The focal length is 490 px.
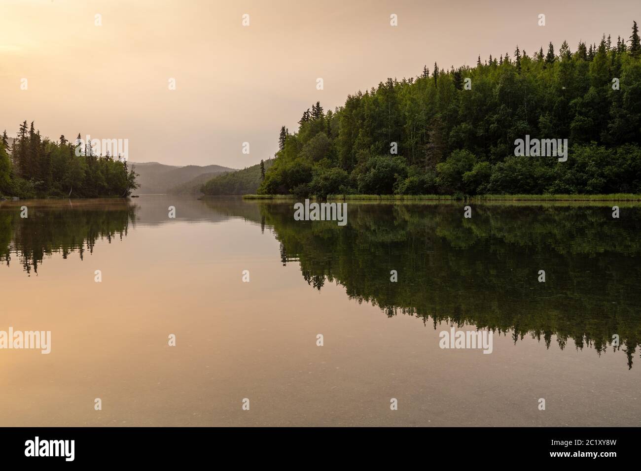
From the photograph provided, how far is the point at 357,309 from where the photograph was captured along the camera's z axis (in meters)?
11.9

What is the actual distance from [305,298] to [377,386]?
6.23m

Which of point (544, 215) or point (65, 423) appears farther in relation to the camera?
point (544, 215)

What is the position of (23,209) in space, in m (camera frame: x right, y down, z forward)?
(-40.72, -3.55, 66.75)

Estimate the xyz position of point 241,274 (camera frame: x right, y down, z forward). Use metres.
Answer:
(-2.81, 1.37, 17.23)

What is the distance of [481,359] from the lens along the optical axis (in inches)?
324

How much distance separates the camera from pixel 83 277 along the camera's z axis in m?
16.3

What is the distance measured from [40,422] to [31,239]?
25.7 metres

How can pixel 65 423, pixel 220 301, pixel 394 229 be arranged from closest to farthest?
pixel 65 423
pixel 220 301
pixel 394 229

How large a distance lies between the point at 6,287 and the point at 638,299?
17.6 meters

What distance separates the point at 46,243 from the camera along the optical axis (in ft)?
84.4

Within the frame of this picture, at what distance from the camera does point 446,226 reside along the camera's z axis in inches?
1419

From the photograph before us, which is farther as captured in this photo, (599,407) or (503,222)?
(503,222)

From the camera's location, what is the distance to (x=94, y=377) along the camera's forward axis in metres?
7.50

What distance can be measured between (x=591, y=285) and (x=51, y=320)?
1435 centimetres

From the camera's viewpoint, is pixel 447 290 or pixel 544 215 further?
pixel 544 215

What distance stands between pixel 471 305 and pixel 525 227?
81.0 ft

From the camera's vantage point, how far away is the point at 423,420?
19.7 ft

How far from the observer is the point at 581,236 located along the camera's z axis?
2745 cm

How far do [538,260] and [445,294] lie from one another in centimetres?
803

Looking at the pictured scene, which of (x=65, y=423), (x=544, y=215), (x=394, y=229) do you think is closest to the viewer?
(x=65, y=423)

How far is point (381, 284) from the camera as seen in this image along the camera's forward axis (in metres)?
14.9

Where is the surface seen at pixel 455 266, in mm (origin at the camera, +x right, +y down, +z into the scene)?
(4954, 1150, 17859)
